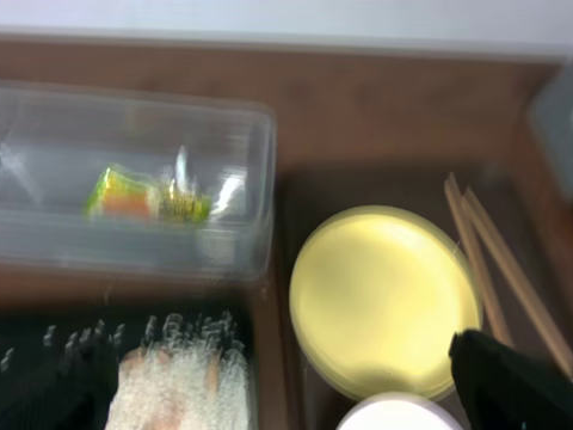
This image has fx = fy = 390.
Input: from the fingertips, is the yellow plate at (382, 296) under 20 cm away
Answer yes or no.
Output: no
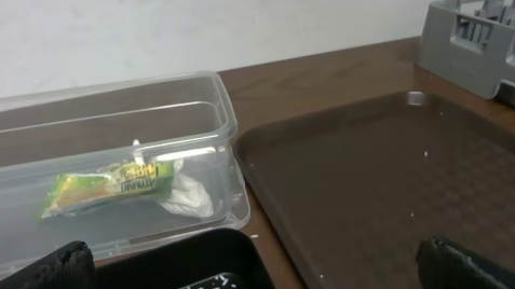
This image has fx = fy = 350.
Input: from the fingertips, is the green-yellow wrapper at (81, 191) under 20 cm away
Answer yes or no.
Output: no
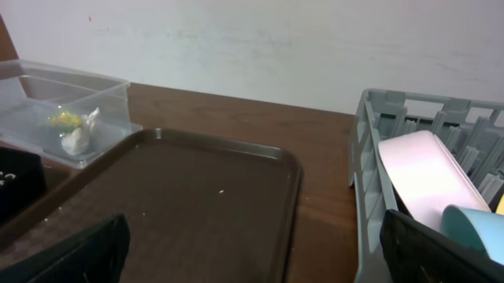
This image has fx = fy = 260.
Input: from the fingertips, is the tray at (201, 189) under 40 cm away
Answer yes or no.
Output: yes
